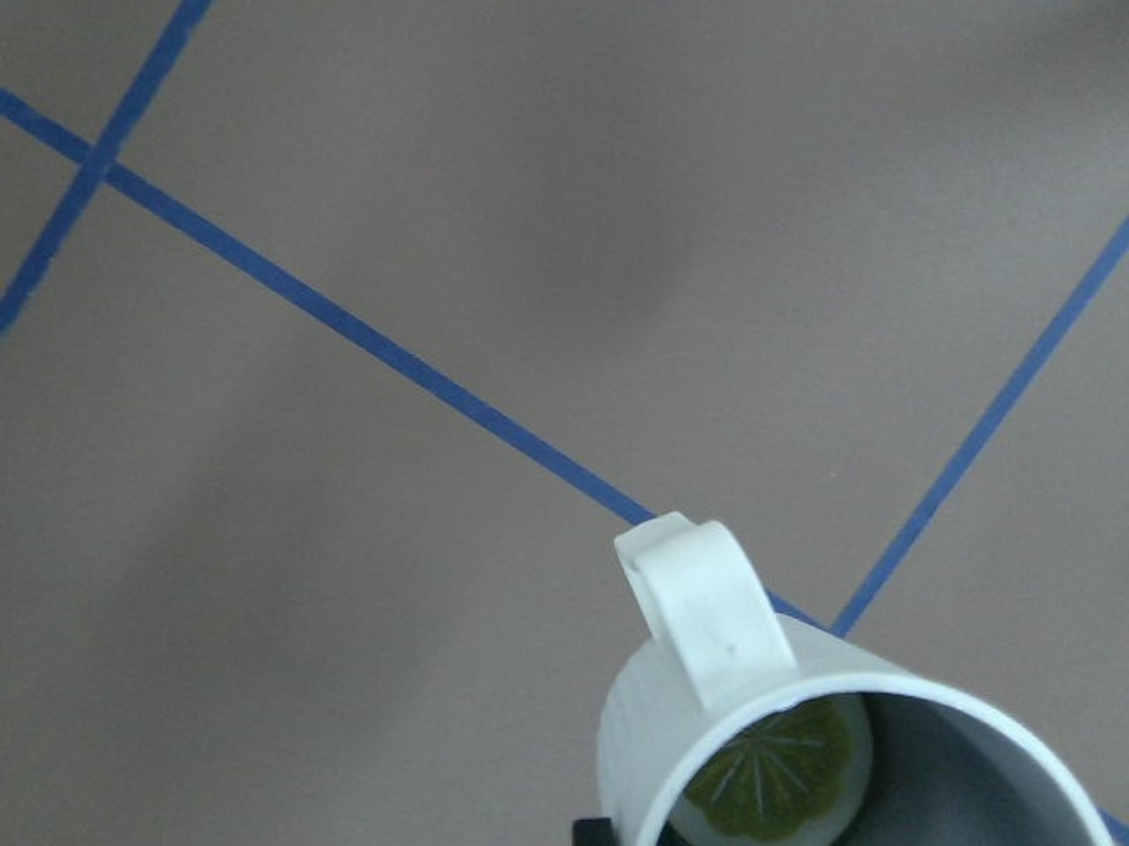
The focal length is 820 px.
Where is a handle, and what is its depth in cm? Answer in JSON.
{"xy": [699, 594], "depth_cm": 15.6}
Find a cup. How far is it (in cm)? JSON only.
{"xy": [958, 774], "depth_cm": 18.8}
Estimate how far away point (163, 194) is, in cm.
34.5
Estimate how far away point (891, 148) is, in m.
0.369
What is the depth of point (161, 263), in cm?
35.0
